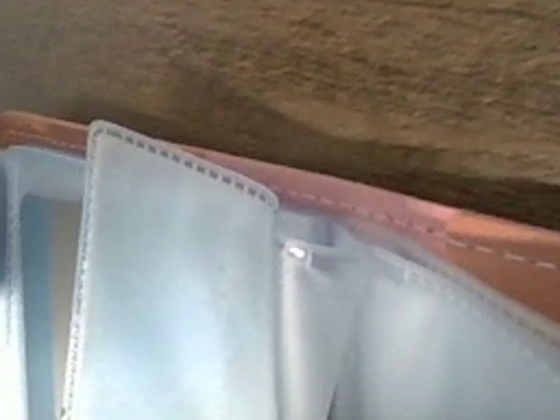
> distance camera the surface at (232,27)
Around 11.1 cm.
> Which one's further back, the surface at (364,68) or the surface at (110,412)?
The surface at (110,412).
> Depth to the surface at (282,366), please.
Around 9.4 cm.
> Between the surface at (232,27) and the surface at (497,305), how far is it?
Around 5.4 cm.
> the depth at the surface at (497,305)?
Around 7.7 cm.
